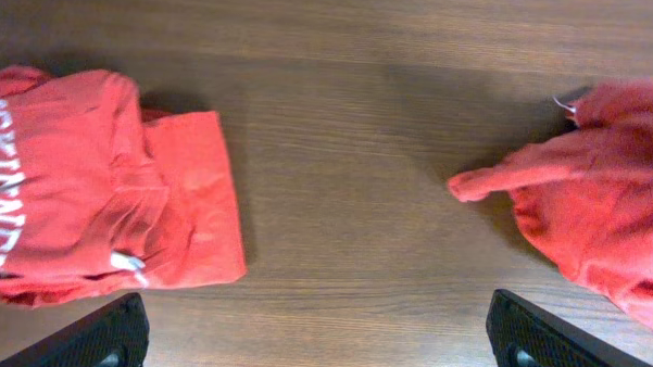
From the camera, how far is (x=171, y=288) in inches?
13.82

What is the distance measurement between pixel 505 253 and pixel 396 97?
0.686 feet

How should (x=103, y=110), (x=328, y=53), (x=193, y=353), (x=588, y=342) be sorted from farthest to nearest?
(x=328, y=53), (x=193, y=353), (x=103, y=110), (x=588, y=342)

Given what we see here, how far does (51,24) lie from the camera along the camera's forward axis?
0.39 m

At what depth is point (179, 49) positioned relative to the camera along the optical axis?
0.39m

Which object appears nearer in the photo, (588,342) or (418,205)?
(588,342)

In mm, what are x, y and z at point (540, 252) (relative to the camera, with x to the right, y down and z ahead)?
(233, 75, 385)

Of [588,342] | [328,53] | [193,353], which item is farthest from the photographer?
[328,53]

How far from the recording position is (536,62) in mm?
408

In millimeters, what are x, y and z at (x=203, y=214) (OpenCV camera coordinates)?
(-122, 31, 347)

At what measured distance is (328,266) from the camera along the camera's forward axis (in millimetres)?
375

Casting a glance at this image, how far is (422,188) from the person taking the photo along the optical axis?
0.39 meters

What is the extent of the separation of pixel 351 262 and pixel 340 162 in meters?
0.11

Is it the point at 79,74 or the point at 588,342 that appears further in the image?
the point at 79,74

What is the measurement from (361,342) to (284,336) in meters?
0.08

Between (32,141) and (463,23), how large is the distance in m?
0.46

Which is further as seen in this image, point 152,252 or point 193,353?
point 193,353

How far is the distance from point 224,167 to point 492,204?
0.953 feet

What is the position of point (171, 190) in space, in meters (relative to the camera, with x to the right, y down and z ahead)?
(-0.151, 0.007, 0.338)

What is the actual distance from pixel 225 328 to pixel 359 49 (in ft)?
1.11

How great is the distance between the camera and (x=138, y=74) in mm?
388

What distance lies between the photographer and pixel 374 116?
1.293 feet

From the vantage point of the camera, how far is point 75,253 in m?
0.30
